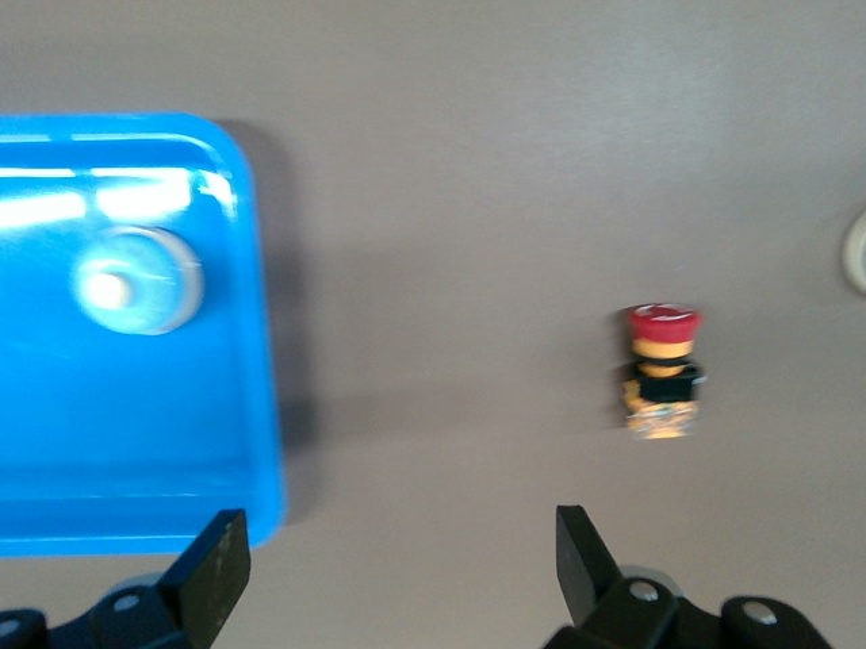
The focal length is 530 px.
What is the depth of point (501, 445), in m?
0.345
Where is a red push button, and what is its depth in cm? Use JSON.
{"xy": [662, 371], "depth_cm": 30.6}
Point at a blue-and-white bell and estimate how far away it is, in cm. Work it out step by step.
Position in the image: (135, 283)
Edge pixels: (138, 227), (138, 334)
Span in the image = 334 - 227 = 107 px
Actual span ≈ 6.0 cm
Distance from the camera = focal length · actual span / span in the image = 530 · 6.0 / 107 = 29.7 cm
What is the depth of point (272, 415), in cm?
30.8
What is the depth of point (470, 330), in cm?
32.6
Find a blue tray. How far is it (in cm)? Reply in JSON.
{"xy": [81, 459], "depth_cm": 34.6}
